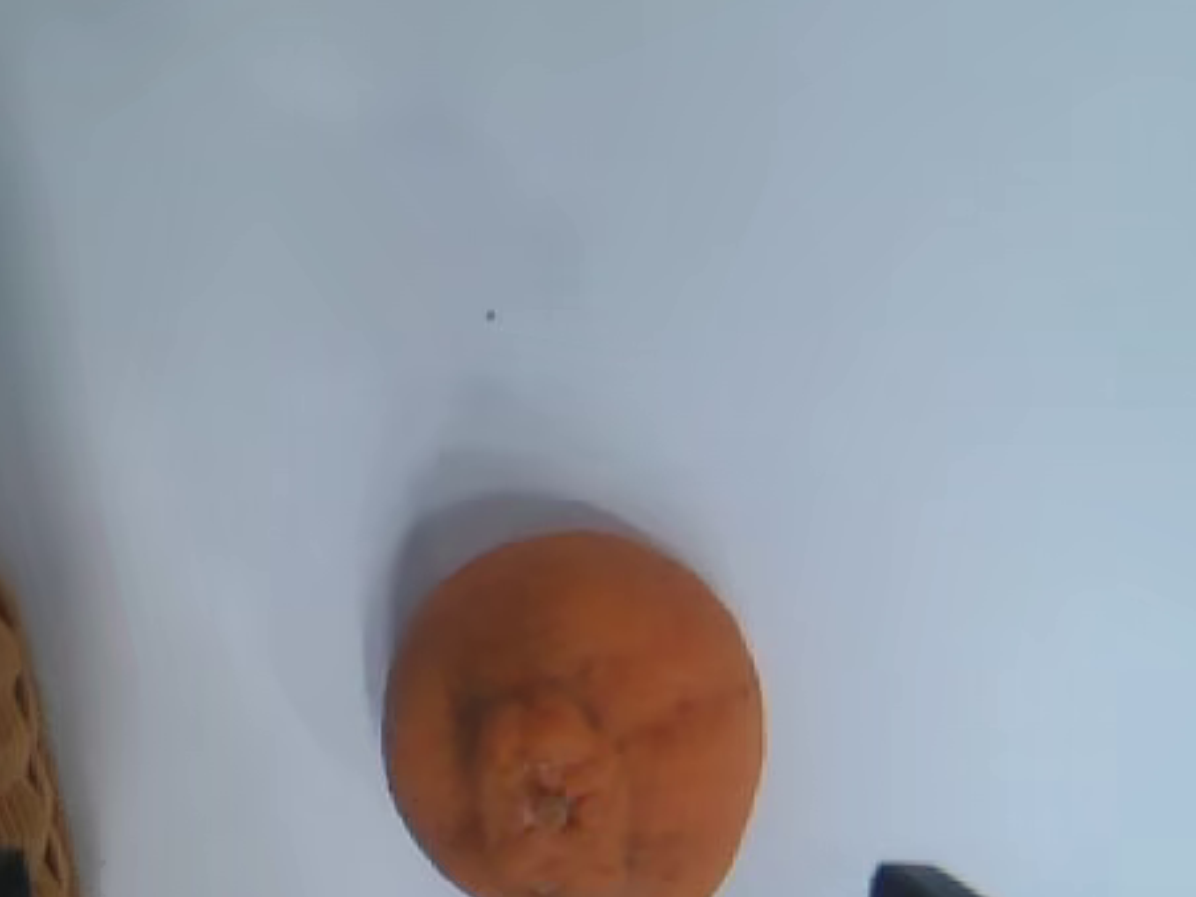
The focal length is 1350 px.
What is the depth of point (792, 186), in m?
0.278
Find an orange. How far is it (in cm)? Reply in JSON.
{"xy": [572, 731], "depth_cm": 25.6}
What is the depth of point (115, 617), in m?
0.318
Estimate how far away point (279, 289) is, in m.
0.300
